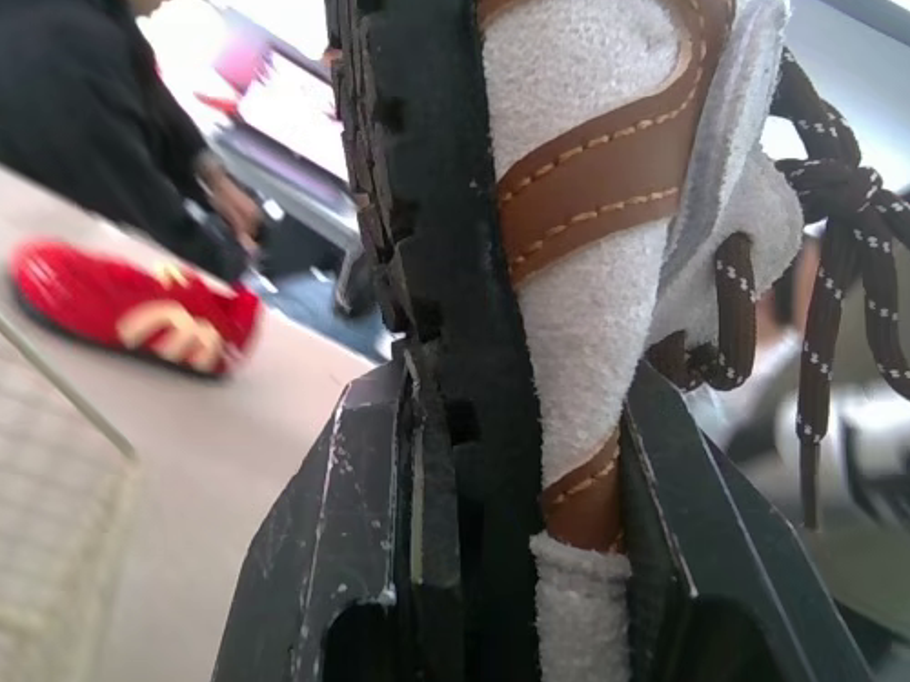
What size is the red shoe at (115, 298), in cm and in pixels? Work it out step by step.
True size ≈ 15.6 cm
Edges: (12, 268), (254, 340)
Size in the image = √((254 − 12)² + (340 − 268)²) = 252 px
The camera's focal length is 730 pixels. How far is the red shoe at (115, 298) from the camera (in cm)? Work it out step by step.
Distance from the camera = focal length × true size / size in the image = 730 × 15.6 / 252 = 45.2 cm
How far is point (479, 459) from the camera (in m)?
0.07
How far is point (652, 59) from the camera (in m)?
0.07
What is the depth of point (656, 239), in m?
0.07
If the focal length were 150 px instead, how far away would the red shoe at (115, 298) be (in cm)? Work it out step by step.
Distance from the camera = focal length × true size / size in the image = 150 × 15.6 / 252 = 9.3 cm
